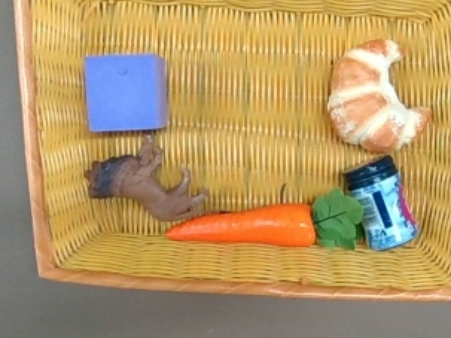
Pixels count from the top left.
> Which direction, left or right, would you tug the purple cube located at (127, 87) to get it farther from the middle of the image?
left
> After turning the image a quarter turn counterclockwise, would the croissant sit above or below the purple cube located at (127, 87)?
above
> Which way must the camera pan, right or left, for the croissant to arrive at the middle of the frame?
right
